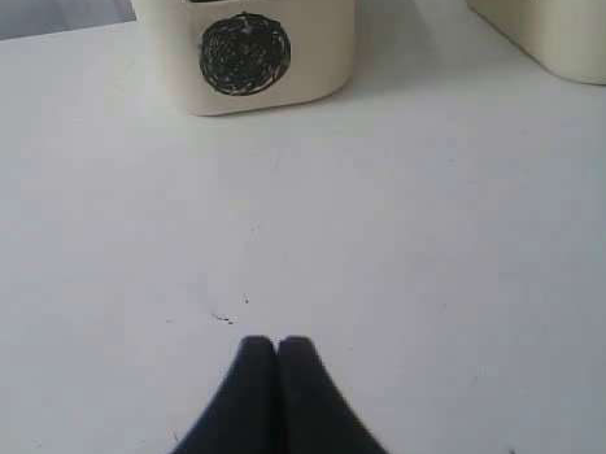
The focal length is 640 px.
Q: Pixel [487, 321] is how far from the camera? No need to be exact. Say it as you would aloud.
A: Thirty-one centimetres.
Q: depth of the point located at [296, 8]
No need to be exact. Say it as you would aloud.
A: Forty-four centimetres.
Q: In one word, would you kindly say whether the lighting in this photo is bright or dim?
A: Bright
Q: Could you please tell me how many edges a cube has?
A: A cube has twelve edges.
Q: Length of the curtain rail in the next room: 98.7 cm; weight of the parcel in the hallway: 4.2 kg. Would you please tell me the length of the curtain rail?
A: 98.7 cm
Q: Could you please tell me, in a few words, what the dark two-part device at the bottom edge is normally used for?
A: Gripping and picking up objects
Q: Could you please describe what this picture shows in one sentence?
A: A pale, mostly bare surface with a few small dark marks is seen from above, with two cream-coloured objects at the top edge, one bearing a dark round patch, and a dark gripper at the bottom.
